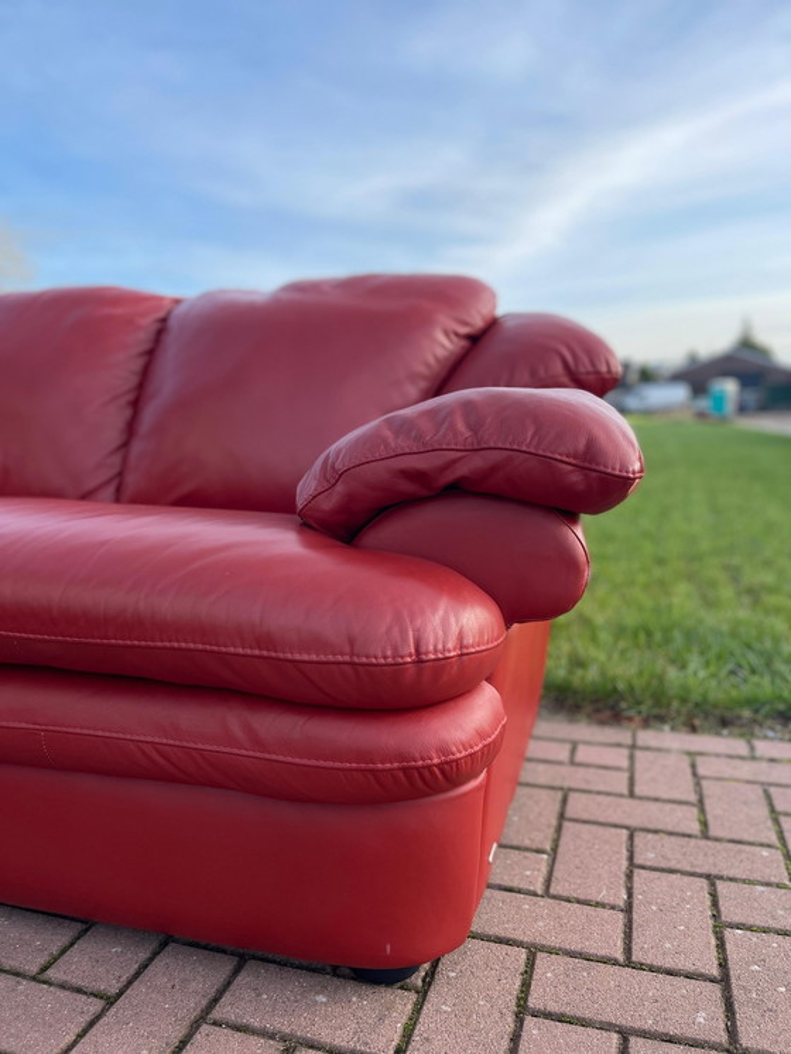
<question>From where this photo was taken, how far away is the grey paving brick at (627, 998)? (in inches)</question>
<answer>50.8 in.</answer>
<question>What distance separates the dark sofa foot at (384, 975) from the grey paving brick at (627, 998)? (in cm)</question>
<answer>25.0 cm.</answer>
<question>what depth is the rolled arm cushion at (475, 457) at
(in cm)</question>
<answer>134.0 cm.</answer>
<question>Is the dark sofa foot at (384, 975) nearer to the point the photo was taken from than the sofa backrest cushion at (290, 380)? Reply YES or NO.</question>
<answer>YES.</answer>
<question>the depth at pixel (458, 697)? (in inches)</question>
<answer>50.6 in.</answer>
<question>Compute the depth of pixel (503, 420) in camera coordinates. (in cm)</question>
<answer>134.6 cm.</answer>
